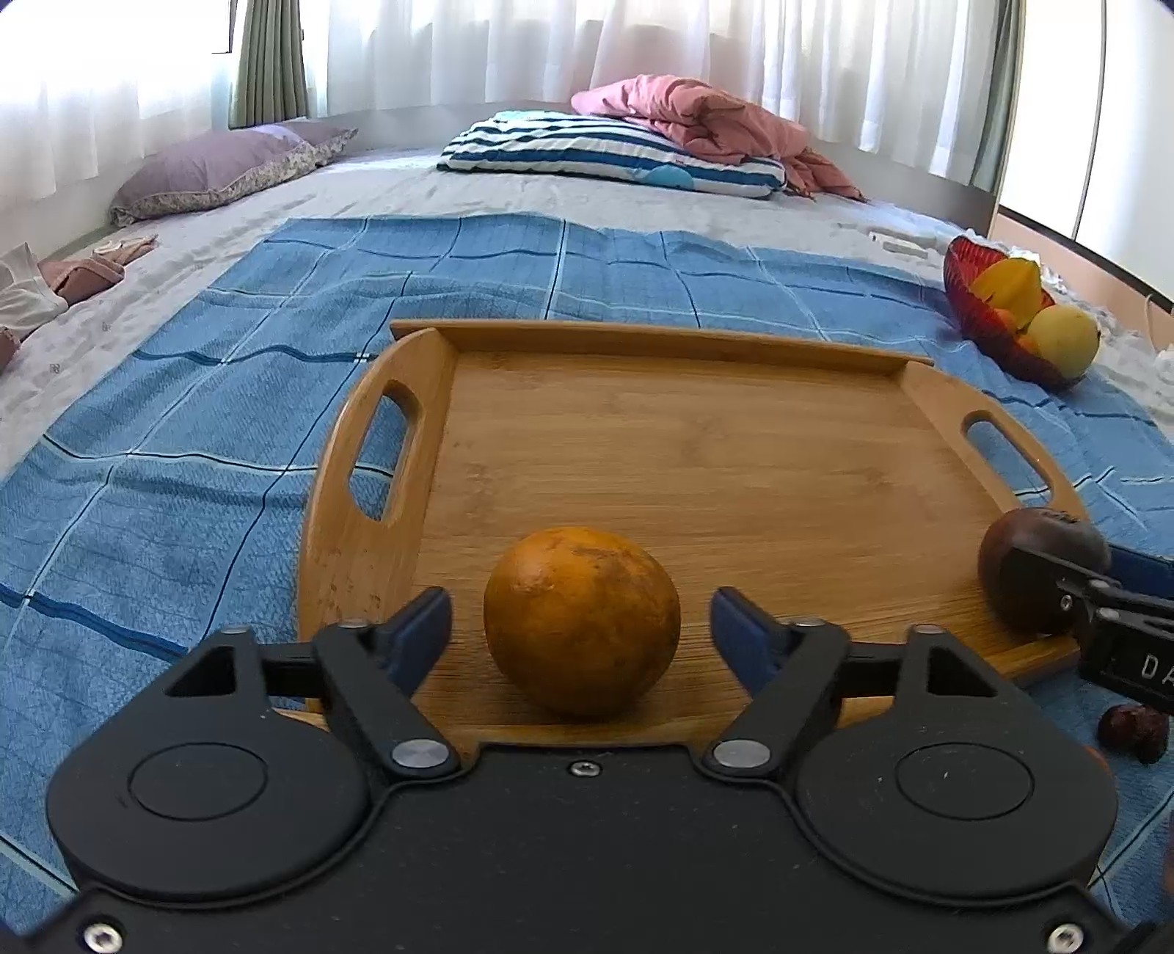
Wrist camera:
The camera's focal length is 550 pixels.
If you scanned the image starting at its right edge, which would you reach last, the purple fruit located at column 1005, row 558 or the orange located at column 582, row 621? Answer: the orange
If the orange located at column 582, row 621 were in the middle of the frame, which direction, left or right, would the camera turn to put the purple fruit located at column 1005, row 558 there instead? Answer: right
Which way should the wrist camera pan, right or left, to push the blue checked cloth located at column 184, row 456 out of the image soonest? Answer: right
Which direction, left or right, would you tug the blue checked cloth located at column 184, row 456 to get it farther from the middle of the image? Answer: left
